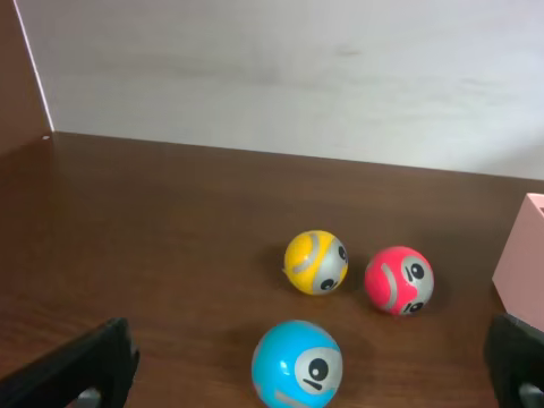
Operator: Of the blue ball at column 296, row 357 and the yellow ball at column 316, row 255, is the yellow ball at column 316, row 255 the one that isn't nearer the camera?
Robot: yes
Operator: If a gradient fades the image to black at its bottom edge, which of the yellow ball at column 316, row 255 or the blue ball at column 296, row 357 would be dimmed more?
Robot: the blue ball
